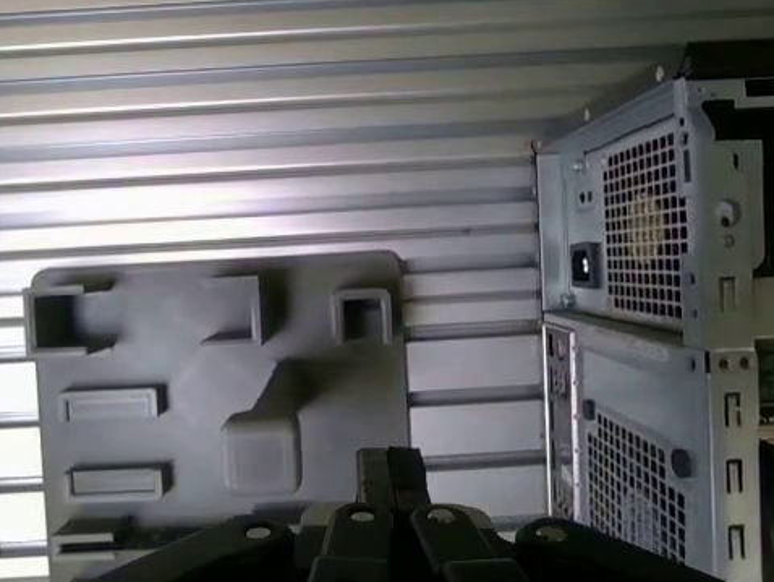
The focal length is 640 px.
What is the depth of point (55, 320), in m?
0.360
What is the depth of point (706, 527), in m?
0.213
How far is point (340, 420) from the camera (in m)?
0.376
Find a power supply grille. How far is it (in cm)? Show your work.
Location: (646, 216)
Edge pixels: (643, 142), (648, 317)
Size in the image = √((648 − 643)² + (317 − 142)²) = 175 px
Real size ≈ 7.5 cm
Distance from the camera = focal length × real size ÷ size in the image = 640 × 7.5 ÷ 175 = 27.4 cm
